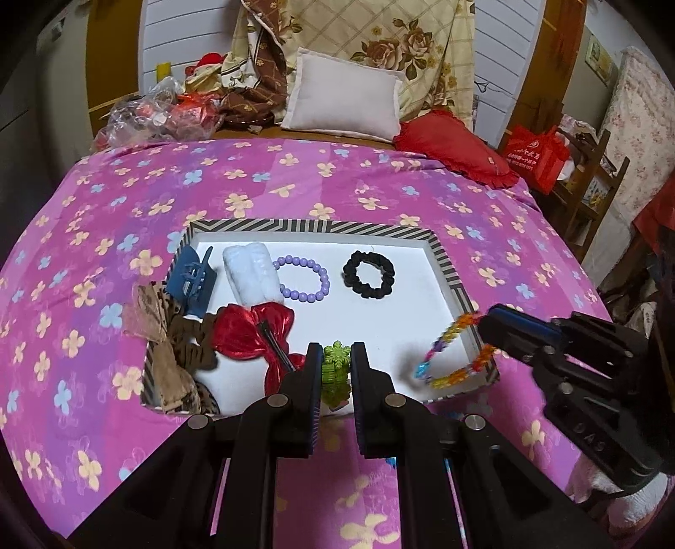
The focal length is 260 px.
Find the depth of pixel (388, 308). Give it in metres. 0.29
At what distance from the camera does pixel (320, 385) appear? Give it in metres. 0.10
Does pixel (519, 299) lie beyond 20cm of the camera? Yes
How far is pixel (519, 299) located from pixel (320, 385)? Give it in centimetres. 39
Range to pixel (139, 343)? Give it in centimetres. 21
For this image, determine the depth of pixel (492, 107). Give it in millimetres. 891
